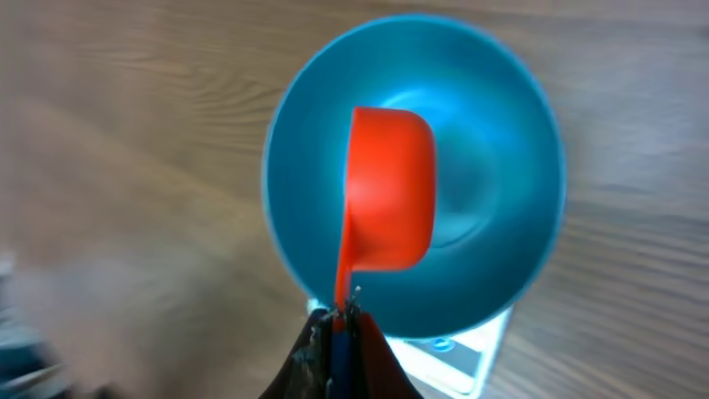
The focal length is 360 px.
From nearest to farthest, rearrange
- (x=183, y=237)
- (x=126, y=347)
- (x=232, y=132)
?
1. (x=232, y=132)
2. (x=183, y=237)
3. (x=126, y=347)

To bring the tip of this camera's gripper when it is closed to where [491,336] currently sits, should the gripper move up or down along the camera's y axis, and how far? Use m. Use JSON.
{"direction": "down", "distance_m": 0.059}

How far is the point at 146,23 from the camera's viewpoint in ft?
1.46

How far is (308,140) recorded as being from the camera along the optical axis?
0.800 feet

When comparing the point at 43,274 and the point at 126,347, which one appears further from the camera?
the point at 43,274

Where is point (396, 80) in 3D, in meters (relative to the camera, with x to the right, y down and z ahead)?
(0.028, -0.075, 0.230)

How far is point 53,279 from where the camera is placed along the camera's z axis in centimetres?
59.5

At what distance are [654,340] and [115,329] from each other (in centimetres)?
60.9

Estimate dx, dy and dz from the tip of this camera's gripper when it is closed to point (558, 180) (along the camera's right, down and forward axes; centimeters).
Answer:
(8.7, -4.2, 5.4)

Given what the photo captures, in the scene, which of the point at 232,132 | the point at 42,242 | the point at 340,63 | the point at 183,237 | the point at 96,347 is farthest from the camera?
the point at 42,242

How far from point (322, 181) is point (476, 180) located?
0.11m

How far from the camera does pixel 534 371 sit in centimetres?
25.1

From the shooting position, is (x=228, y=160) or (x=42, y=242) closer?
(x=228, y=160)

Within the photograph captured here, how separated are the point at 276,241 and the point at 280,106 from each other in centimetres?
8.2

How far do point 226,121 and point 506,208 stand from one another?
0.975ft

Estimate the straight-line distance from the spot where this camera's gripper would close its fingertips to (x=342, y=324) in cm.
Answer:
1.5

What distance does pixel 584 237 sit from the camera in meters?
0.23

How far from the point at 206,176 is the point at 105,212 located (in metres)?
0.22

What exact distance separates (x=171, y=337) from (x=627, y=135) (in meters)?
0.51

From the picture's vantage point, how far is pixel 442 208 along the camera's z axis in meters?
0.24

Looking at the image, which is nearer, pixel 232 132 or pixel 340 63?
pixel 340 63

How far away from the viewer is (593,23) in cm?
22.5

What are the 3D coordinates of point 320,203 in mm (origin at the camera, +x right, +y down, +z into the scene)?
(-22, 4, 259)

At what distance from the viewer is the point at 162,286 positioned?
45.4cm

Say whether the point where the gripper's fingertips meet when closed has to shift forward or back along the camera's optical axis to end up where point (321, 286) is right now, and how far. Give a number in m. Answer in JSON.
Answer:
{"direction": "forward", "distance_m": 0.124}

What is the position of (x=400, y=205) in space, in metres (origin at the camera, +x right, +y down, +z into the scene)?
(0.015, 0.002, 0.109)

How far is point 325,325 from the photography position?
3.19 inches
